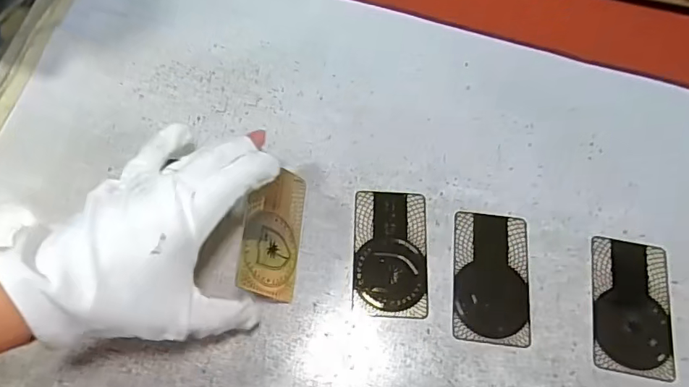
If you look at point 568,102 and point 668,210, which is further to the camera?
point 568,102

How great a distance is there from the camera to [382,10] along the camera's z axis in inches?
16.18

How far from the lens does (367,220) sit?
0.338 m

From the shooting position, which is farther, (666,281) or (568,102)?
(568,102)

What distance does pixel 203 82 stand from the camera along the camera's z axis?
37.7cm

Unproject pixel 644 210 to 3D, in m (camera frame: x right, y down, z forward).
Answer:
(0.208, 0.012, 0.351)

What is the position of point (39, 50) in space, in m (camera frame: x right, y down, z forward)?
(-0.243, -0.114, 0.381)

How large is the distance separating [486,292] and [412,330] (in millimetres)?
55

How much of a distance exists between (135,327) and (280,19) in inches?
10.64

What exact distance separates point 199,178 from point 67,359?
142 millimetres

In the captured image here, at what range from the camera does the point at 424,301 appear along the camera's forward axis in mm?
318

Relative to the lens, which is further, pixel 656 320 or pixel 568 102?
pixel 568 102

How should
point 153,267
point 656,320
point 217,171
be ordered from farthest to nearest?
point 656,320 > point 217,171 > point 153,267

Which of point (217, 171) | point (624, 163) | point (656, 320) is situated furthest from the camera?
point (624, 163)

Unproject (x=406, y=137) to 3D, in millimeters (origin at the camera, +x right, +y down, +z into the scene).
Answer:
(45, -42, 366)

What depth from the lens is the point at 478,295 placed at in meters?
0.320

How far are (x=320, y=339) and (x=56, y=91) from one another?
10.75 inches

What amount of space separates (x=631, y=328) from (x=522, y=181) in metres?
0.115

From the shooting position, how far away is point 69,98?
1.195 ft

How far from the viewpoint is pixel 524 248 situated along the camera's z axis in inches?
13.24

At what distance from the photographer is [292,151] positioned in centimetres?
35.6

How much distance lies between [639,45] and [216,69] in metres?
0.411

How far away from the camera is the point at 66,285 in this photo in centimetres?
22.5
